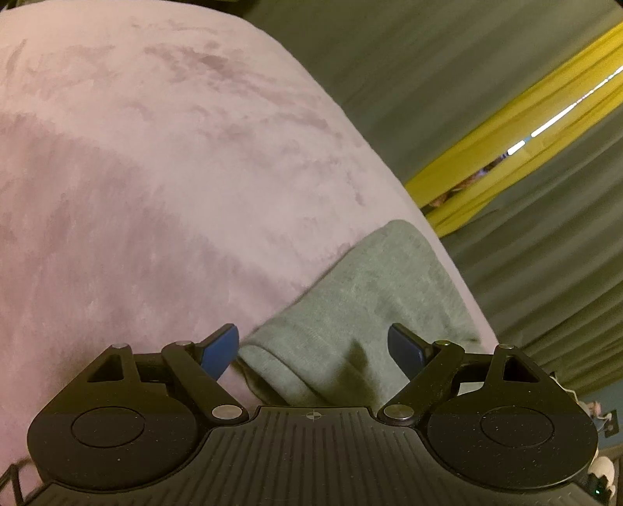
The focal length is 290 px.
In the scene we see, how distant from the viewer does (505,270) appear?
3.563 feet

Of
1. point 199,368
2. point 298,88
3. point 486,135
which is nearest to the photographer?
point 199,368

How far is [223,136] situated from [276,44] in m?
0.412

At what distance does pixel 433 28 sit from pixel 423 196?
72.6 centimetres

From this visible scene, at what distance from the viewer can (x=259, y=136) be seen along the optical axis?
12.17 inches

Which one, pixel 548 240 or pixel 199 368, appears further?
pixel 548 240

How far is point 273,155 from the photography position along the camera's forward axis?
309 mm

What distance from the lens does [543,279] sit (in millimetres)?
995

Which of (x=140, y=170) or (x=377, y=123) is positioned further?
(x=377, y=123)

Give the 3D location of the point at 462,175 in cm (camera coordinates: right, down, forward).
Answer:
(58.5, -32.6, 100.5)

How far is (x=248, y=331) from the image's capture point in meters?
0.198

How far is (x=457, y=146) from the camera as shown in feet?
3.241

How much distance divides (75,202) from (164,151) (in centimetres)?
9.4

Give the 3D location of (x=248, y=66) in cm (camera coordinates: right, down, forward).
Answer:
(-9.9, -29.1, 36.4)

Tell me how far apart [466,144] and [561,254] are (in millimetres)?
633

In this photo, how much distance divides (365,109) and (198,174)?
1.102 metres

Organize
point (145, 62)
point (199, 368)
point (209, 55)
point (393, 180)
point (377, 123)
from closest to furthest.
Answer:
1. point (199, 368)
2. point (145, 62)
3. point (209, 55)
4. point (393, 180)
5. point (377, 123)

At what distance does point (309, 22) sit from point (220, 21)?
917 millimetres

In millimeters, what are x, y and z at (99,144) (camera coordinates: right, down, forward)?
(-167, -88, 169)

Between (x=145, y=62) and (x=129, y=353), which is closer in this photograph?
(x=129, y=353)

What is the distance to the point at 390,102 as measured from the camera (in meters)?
1.055

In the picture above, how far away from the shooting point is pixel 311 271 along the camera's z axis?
0.872 feet

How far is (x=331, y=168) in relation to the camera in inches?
14.70
